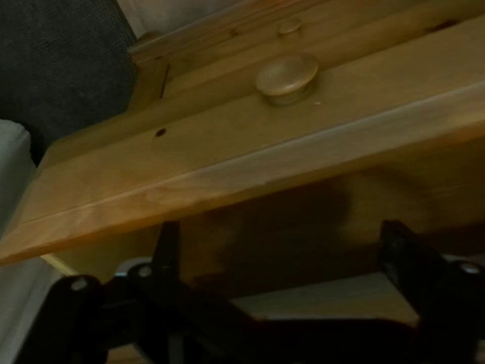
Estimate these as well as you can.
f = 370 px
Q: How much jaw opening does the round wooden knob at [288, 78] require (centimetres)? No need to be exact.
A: 4 cm
